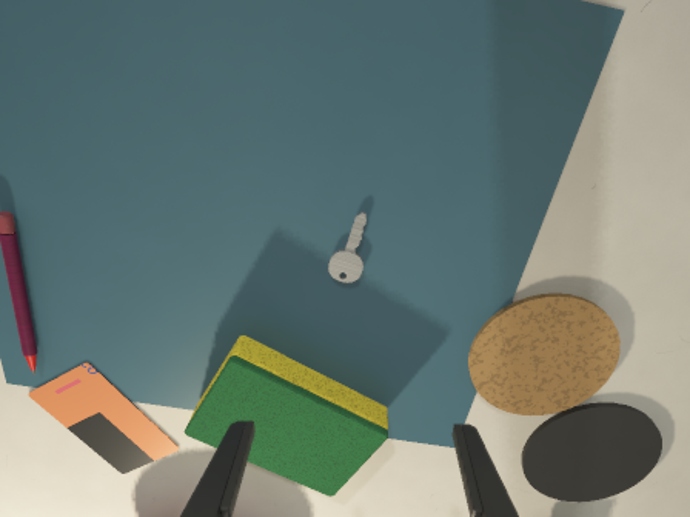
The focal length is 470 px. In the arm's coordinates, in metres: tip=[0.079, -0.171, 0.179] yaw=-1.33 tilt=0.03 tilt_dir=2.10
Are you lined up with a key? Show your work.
Key: at (348, 254)
Spot straight below the gripper: (365, 257)
Offset right in the image ~ -0.009 m
Offset up in the image ~ 0.003 m
Image right, in the arm's axes = (cos(yaw), sin(yaw)) = (cos(-1.33), sin(-1.33)) = (0.238, -0.971)
Image up, in the arm's axes = (-sin(yaw), cos(yaw)) = (0.971, 0.238)
Move = offset right * image right + offset up * image up = -0.009 * (0.238, -0.971) + 0.003 * (0.971, 0.238) = (0.001, 0.009) m
Goal = tip + move = (0.079, -0.171) + (0.001, 0.009) = (0.080, -0.162) m
Distance to move = sqrt(0.001**2 + 0.009**2) = 0.009 m
Lined up (within 0.02 m)? 0.009 < 0.02, so yes
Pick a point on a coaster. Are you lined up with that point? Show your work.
Coaster: at (544, 354)
Spot straight below the gripper: (365, 257)
Offset right in the image ~ 0.108 m
Offset up in the image ~ -0.056 m
Image right, in the arm's axes = (cos(yaw), sin(yaw)) = (cos(-1.33), sin(-1.33)) = (0.238, -0.971)
Image up, in the arm's axes = (-sin(yaw), cos(yaw)) = (0.971, 0.238)
Move = offset right * image right + offset up * image up = 0.108 * (0.238, -0.971) + (-0.056) * (0.971, 0.238) = (-0.029, -0.118) m
Goal = tip + move = (0.079, -0.171) + (-0.029, -0.118) = (0.050, -0.289) m
Distance to move = sqrt((-0.029)**2 + (-0.118)**2) = 0.122 m
Lined up (within 0.02 m)? 0.122 >= 0.02, so no
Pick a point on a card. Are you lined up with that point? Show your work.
Card: at (103, 419)
Spot straight below the gripper: (365, 257)
Offset right in the image ~ -0.168 m
Offset up in the image ~ -0.123 m
Image right, in the arm's axes = (cos(yaw), sin(yaw)) = (cos(-1.33), sin(-1.33)) = (0.238, -0.971)
Image up, in the arm's axes = (-sin(yaw), cos(yaw)) = (0.971, 0.238)
Move = offset right * image right + offset up * image up = -0.168 * (0.238, -0.971) + (-0.123) * (0.971, 0.238) = (-0.159, 0.134) m
Goal = tip + move = (0.079, -0.171) + (-0.159, 0.134) = (-0.080, -0.037) m
Distance to move = sqrt((-0.159)**2 + 0.134**2) = 0.208 m
Lined up (within 0.02 m)? 0.208 >= 0.02, so no
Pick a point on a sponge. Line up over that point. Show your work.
Sponge: at (290, 417)
Spot straight below the gripper: (365, 257)
Offset right in the image ~ -0.040 m
Offset up in the image ~ -0.091 m
Image right, in the arm's axes = (cos(yaw), sin(yaw)) = (cos(-1.33), sin(-1.33)) = (0.238, -0.971)
Image up, in the arm's axes = (-sin(yaw), cos(yaw)) = (0.971, 0.238)
Move = offset right * image right + offset up * image up = -0.040 * (0.238, -0.971) + (-0.091) * (0.971, 0.238) = (-0.098, 0.017) m
Goal = tip + move = (0.079, -0.171) + (-0.098, 0.017) = (-0.019, -0.154) m
Distance to move = sqrt((-0.098)**2 + 0.017**2) = 0.099 m
Lined up before the move (within 0.02 m)? 0.099 >= 0.02, so no
